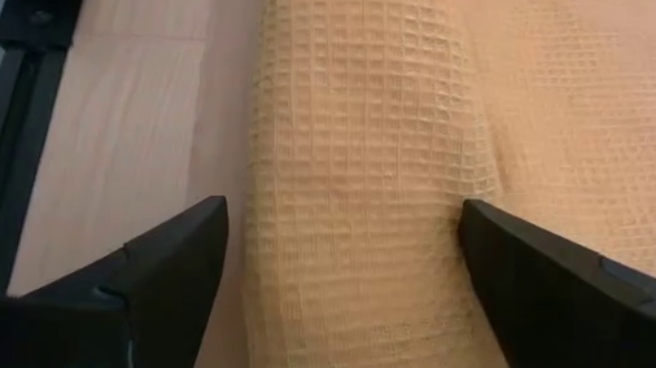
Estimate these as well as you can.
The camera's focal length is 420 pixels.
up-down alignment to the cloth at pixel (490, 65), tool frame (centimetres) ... up: 2.8
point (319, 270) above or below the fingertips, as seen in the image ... below
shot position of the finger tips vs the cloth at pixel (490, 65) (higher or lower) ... lower
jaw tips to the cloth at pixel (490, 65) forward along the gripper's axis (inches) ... 2.3
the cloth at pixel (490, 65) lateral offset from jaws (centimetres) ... right: 5.6
